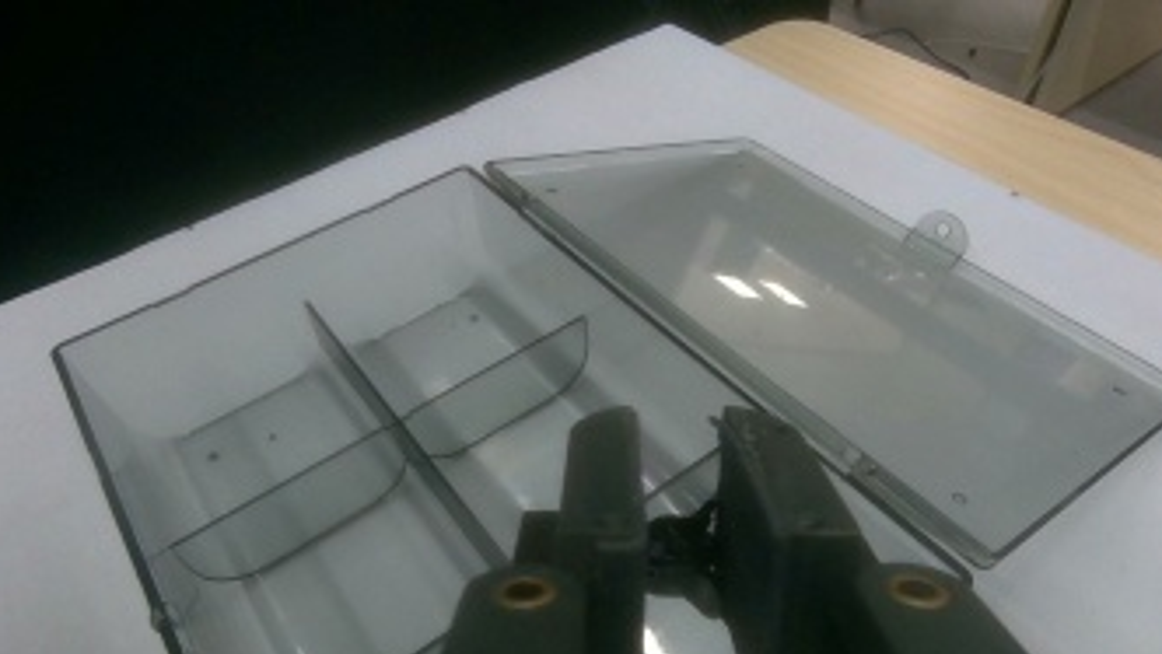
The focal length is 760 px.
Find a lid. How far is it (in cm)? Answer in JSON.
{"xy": [852, 330], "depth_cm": 24.3}
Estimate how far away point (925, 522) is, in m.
0.147
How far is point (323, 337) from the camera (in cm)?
23.0
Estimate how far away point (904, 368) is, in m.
0.231
